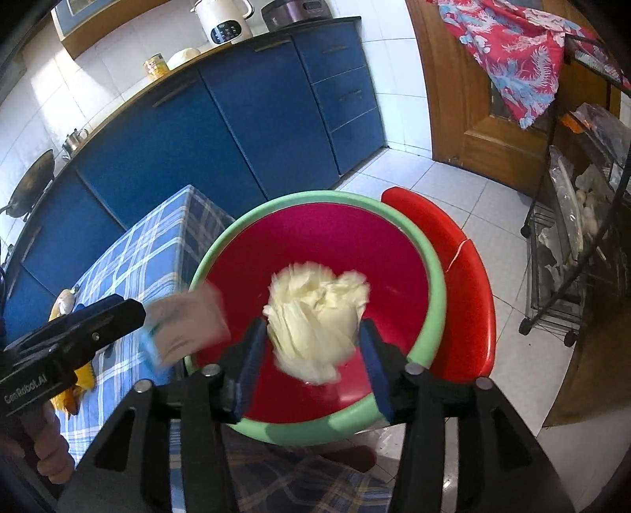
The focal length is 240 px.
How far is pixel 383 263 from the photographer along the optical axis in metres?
0.267

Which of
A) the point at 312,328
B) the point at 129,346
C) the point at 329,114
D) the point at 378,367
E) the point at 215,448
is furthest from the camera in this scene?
the point at 329,114

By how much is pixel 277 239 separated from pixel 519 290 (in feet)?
2.506

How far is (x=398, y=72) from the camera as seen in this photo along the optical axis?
0.810 metres

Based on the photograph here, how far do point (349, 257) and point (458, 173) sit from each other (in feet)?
3.298

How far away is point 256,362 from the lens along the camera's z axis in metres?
0.094

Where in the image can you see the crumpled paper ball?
[316,312]

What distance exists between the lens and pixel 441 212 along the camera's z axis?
9.65 inches

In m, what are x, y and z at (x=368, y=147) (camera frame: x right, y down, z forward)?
(0.285, -0.593, 1.143)

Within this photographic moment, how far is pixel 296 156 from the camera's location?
90.2cm

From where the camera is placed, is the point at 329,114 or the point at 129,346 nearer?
the point at 129,346

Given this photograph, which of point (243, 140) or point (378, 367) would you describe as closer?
point (378, 367)

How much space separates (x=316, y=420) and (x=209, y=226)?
0.358 metres

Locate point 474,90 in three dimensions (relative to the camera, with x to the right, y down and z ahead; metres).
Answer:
(0.623, -0.664, 0.601)

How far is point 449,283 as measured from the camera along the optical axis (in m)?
0.230

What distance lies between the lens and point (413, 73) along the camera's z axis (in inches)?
29.94

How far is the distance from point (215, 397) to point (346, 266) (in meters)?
0.263

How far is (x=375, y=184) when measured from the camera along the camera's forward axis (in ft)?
3.517
